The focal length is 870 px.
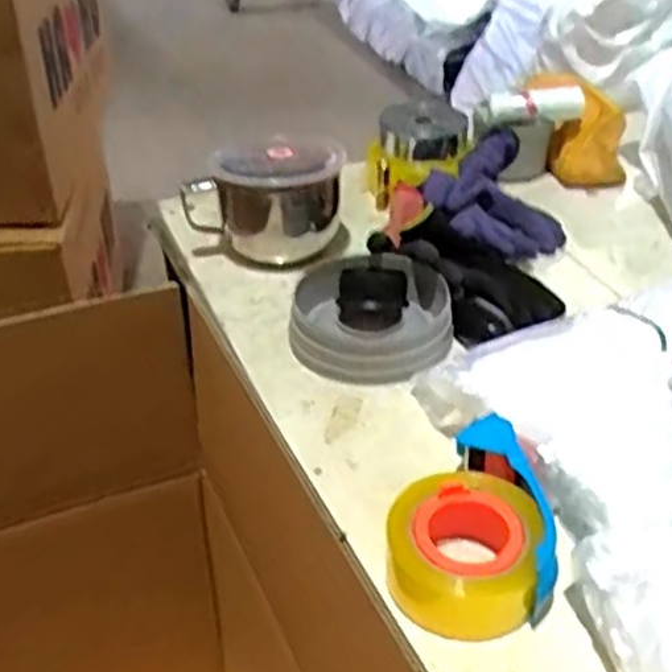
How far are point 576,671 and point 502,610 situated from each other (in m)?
0.060

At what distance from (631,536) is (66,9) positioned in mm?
1103

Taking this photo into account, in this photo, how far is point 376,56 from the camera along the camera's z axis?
2690 mm

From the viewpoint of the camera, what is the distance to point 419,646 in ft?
1.851

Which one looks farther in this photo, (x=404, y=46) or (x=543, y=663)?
(x=404, y=46)

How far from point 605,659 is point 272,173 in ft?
1.842

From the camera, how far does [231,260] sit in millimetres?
935

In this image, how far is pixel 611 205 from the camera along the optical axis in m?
1.044

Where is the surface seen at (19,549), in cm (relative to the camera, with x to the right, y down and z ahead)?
(-33.7, 22.7, 90.8)

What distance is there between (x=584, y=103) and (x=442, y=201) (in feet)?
0.813

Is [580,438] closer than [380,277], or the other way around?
[580,438]

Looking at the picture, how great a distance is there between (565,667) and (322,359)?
0.356 meters

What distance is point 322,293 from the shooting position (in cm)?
83.5

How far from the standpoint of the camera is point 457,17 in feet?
7.545

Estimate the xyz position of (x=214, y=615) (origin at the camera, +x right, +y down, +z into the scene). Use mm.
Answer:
(-155, 357, 1095)

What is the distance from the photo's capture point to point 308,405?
0.761m

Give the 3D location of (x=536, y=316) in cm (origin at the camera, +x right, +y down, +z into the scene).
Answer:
(18.7, -1.8, 81.3)

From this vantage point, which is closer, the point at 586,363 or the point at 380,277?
the point at 586,363

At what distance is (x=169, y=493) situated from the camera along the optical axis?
93.2 cm

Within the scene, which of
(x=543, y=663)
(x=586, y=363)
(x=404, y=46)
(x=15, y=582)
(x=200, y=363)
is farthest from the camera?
(x=404, y=46)

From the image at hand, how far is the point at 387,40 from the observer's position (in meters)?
2.603

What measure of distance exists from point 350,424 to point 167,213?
1.275 ft

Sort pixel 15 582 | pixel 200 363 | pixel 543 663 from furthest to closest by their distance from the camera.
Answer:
pixel 15 582 → pixel 200 363 → pixel 543 663
